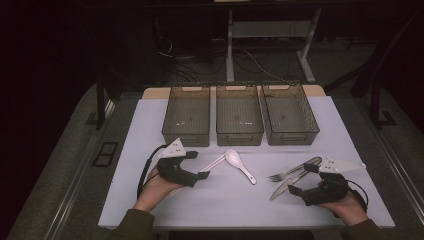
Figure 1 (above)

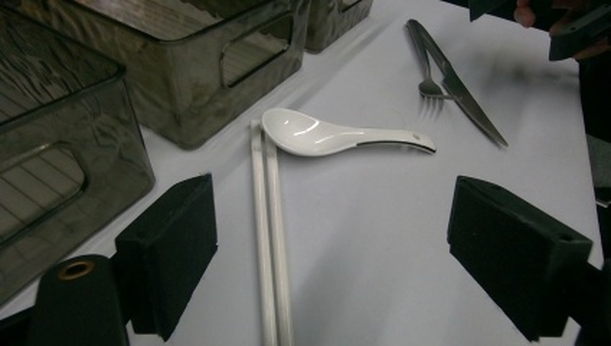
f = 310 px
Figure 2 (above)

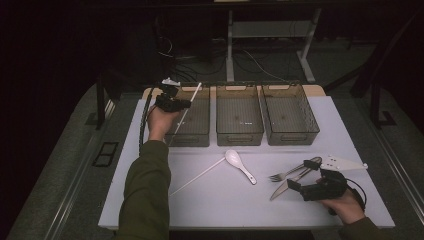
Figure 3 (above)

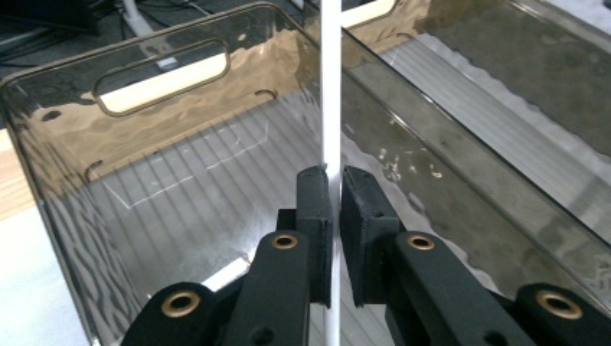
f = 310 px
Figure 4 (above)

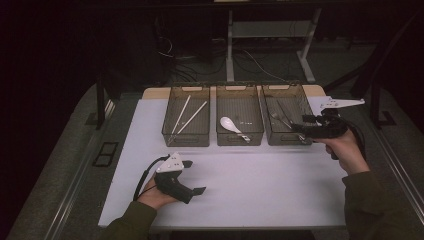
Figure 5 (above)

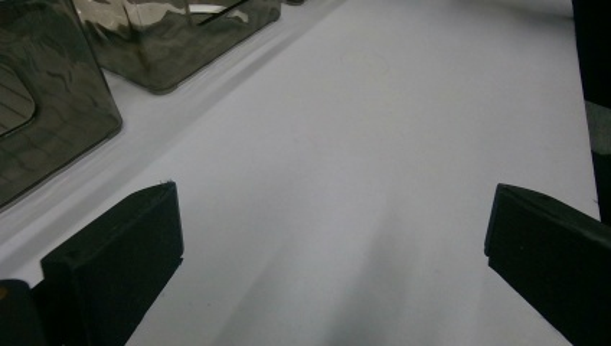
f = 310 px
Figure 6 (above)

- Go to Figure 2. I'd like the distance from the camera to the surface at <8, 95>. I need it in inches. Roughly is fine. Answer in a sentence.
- The distance from the camera to the surface at <8, 95> is 9 inches.
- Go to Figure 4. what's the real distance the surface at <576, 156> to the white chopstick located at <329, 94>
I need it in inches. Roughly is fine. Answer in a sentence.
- The 3D distance between the surface at <576, 156> and the white chopstick located at <329, 94> comes to 11 inches.
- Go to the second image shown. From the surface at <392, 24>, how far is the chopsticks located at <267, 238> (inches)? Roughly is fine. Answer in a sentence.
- The surface at <392, 24> and the chopsticks located at <267, 238> sit about 13 inches from each other.
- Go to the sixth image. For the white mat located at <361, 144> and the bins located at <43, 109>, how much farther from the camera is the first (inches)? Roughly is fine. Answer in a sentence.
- The difference in camera distance, the white mat located at <361, 144> minus the bins located at <43, 109>, is 2 inches.
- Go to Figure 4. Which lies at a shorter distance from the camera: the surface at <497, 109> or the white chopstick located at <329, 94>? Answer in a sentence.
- Looking at the surface at <497, 109> and the white chopstick located at <329, 94>, the camera sits closer to the white chopstick located at <329, 94>.
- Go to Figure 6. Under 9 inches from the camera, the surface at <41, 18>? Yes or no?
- Yes.
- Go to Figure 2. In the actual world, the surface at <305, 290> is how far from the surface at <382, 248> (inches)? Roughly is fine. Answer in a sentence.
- distance from the surface at <305, 290> to the surface at <382, 248> is roughly 2 inches
